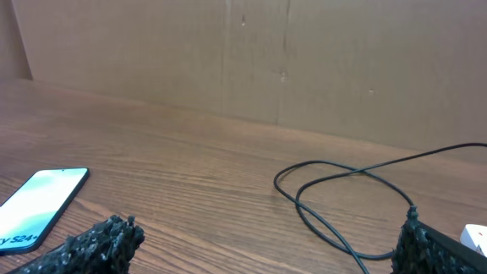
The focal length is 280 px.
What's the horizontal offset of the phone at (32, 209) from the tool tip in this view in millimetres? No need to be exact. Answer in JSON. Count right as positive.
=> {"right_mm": -301}
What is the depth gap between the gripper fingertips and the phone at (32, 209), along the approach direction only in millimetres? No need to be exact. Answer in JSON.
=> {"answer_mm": 200}
